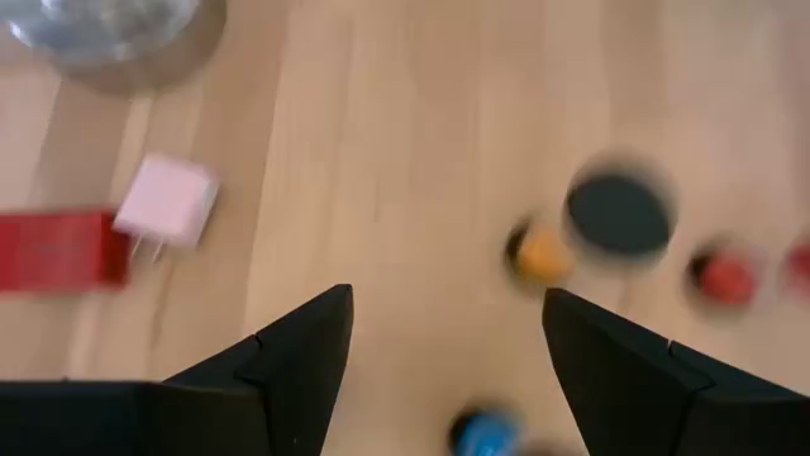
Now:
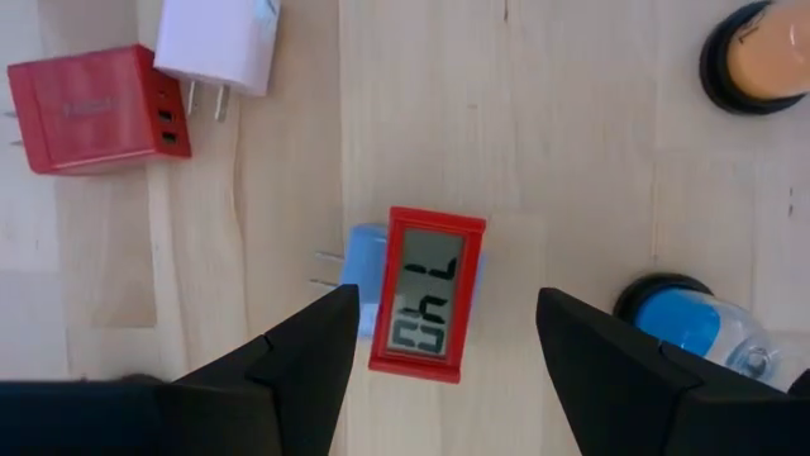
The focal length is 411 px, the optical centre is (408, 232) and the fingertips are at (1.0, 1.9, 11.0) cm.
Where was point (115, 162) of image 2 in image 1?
[60, 287]
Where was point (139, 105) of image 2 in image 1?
[94, 248]
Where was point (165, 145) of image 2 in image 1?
[106, 278]
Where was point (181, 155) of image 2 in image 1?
[117, 286]
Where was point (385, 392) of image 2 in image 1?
out of view
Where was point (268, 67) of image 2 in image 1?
[202, 227]
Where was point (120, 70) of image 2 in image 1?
[86, 222]
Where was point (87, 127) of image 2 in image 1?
[46, 260]
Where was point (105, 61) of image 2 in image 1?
[76, 215]
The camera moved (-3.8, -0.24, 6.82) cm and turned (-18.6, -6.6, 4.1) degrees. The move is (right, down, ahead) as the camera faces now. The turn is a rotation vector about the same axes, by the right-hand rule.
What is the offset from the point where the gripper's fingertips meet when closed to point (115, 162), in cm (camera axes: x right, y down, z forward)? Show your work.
Match in image 1: (60, 287)
Lens distortion: small, but the parallax is too slight for a reliable depth
Depth ≈ 17.4 cm
Right of the camera ≈ -12.6 cm
Down from the camera ≈ -3.0 cm
From the fingertips = (right, down, depth) - fingertips = (-12.6, -3.0, 17.4) - (1.0, 1.9, 11.0) = (-13.6, -4.9, 6.4) cm
Would the fingertips close on that exact spot? no
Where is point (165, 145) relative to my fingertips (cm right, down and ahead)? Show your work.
Match in image 1: (106, 278)
Lens distortion: small, but the parallax is too slight for a reliable depth
Depth ≈ 17.4 cm
Right of the camera = (x - centre x) × depth / focal length = (165 - 408) × 17.4 / 411 = -10.3 cm
Down from the camera = (y - centre y) × depth / focal length = (145 - 232) × 17.4 / 411 = -3.7 cm
From the fingertips = (right, down, depth) - fingertips = (-10.3, -3.7, 17.4) - (1.0, 1.9, 11.0) = (-11.3, -5.6, 6.4) cm
Would the fingertips close on that exact spot? no
